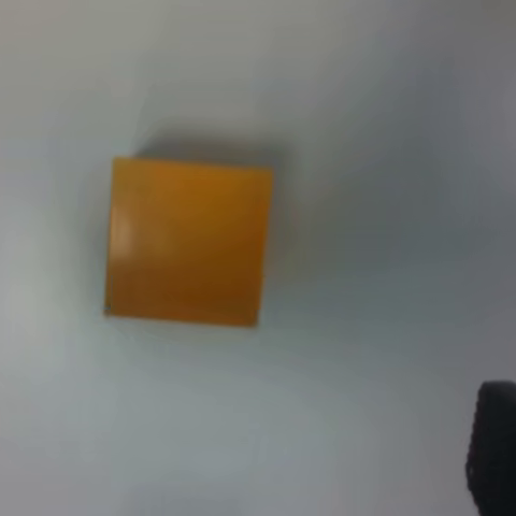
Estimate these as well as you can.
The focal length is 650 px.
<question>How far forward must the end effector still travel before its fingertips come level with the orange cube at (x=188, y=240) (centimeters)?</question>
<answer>Approx. 5.0 cm.</answer>
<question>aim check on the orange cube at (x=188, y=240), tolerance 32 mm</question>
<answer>yes</answer>
